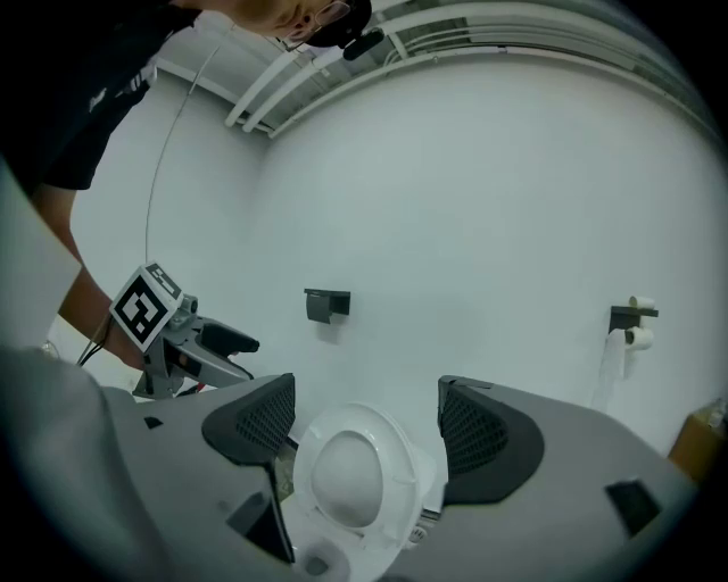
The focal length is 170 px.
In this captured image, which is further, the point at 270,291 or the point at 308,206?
the point at 270,291

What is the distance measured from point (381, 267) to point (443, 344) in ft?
1.16

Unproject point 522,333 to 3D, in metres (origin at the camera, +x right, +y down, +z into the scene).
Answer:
(0.472, 0.120, 0.405)

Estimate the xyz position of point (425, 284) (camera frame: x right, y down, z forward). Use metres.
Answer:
(0.202, -0.031, 0.564)

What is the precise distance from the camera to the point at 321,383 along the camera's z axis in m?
0.78

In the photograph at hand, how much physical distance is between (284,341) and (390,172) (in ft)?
3.42

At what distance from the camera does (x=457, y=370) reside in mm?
494

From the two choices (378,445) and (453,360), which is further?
(453,360)

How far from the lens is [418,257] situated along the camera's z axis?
581mm

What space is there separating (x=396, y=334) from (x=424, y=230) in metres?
0.39

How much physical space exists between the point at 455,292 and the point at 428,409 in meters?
0.43

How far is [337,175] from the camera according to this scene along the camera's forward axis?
79.8cm

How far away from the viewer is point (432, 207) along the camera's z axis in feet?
1.83

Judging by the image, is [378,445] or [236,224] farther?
[236,224]

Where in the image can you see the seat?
(398, 455)

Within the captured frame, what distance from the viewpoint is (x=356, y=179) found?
73.2 cm

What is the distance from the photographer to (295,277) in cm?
90.2

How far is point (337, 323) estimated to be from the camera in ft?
2.44
